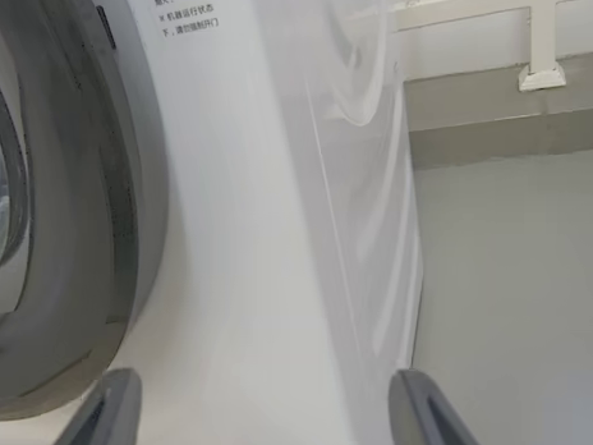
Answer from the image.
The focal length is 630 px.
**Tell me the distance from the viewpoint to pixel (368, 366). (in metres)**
0.451

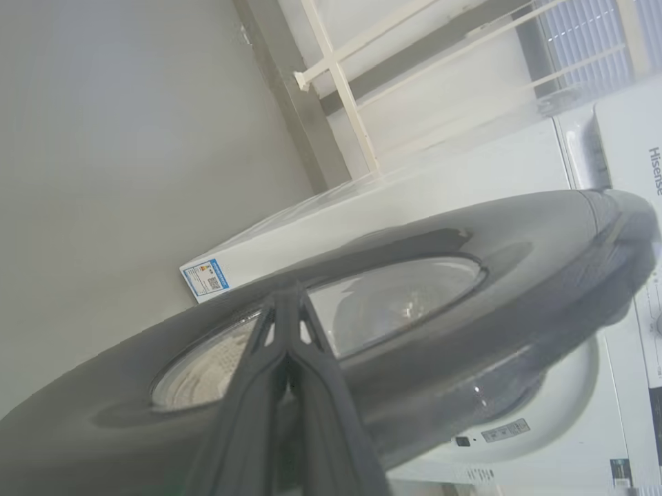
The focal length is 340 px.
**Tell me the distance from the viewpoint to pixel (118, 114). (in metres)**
0.634

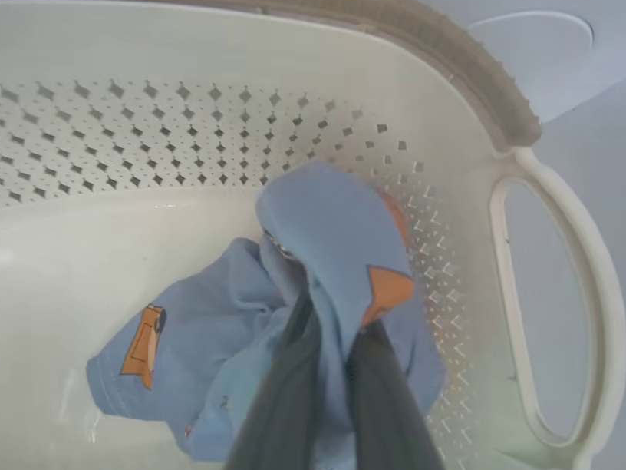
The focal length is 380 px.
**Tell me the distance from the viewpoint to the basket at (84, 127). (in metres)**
0.152

